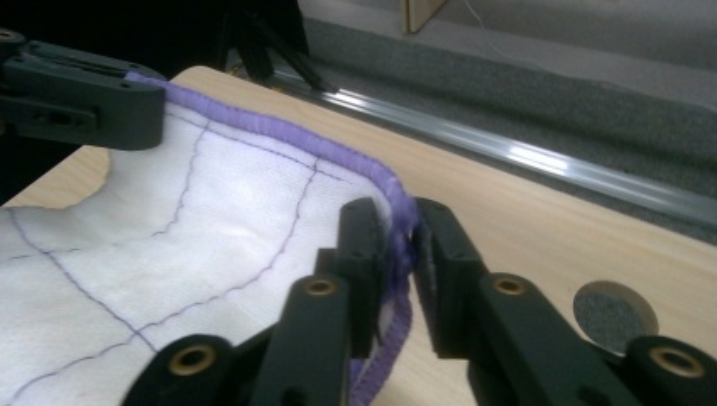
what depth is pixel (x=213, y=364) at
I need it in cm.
5.2 cm
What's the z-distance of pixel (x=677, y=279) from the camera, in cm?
25.1 cm
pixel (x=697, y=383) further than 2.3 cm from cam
Yes
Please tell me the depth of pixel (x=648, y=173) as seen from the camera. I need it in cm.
101.9 cm
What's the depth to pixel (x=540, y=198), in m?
0.304 m
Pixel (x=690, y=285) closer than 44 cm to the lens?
Yes
